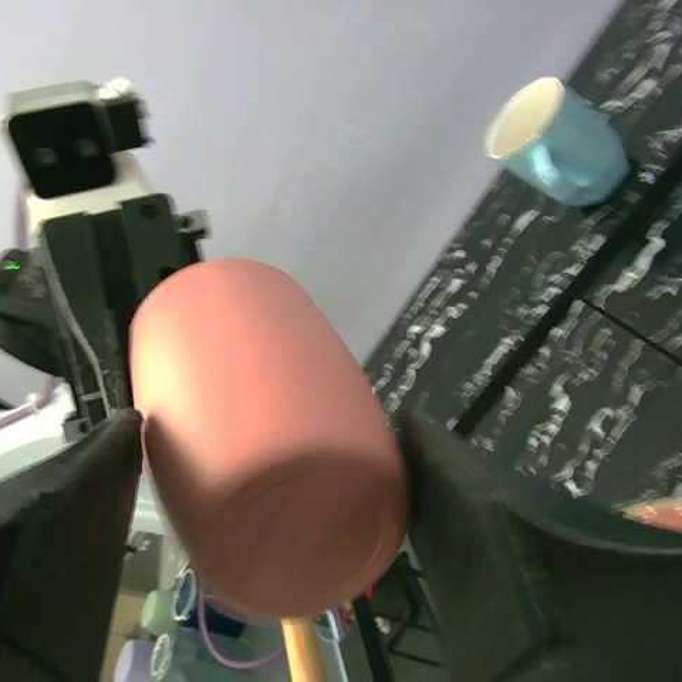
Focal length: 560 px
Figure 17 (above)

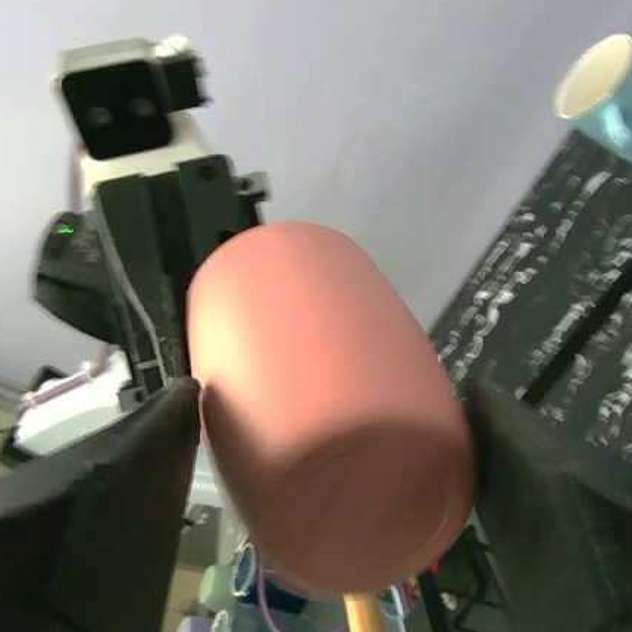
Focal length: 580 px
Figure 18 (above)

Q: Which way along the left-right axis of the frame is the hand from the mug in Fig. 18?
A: left
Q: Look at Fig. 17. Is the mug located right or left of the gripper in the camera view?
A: right
